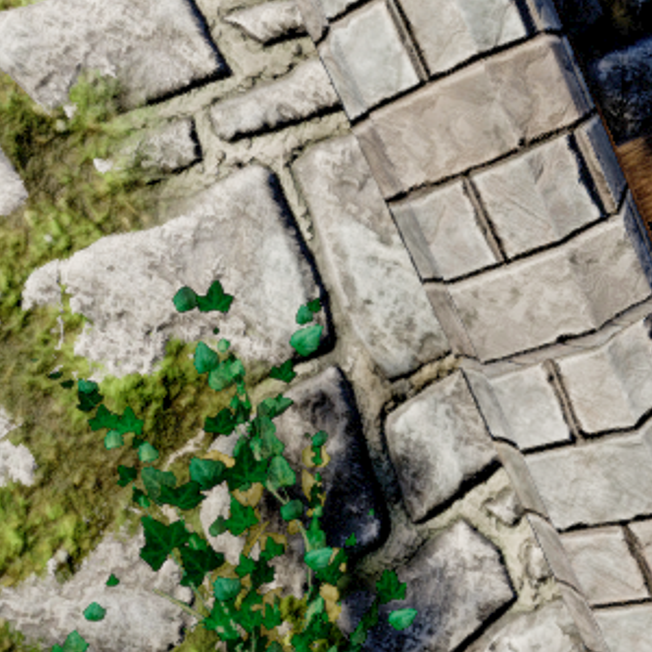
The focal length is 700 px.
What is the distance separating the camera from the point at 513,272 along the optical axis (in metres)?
1.71

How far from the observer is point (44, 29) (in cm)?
191

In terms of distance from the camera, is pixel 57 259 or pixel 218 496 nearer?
pixel 57 259

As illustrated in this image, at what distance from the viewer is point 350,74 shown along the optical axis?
5.79ft

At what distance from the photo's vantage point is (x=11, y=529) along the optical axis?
79.1 inches

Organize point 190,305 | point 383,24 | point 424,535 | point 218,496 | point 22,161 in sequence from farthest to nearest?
point 424,535
point 218,496
point 22,161
point 190,305
point 383,24

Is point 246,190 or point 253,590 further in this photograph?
point 246,190

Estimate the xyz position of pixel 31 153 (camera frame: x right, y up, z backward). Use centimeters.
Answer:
(-76, 47, -194)

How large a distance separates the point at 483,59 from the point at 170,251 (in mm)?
1013

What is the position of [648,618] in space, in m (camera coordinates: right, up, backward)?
(0.88, -0.79, -1.90)

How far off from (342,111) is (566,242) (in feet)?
2.77

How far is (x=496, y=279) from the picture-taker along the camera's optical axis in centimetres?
174

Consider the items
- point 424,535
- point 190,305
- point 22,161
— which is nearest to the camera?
point 190,305

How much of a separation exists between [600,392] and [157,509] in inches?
48.4

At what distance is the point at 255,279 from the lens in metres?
2.08

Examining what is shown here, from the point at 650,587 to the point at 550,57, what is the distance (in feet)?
4.67

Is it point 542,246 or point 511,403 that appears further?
point 511,403

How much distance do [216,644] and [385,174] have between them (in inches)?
54.2

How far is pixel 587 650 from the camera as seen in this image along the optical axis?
2.20 m

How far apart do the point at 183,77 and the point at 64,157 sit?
1.26 ft

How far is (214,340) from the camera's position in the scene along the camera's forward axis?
2.07 m

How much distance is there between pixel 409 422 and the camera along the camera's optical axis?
87.2 inches

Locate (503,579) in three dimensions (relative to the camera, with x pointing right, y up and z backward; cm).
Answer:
(59, -81, -232)
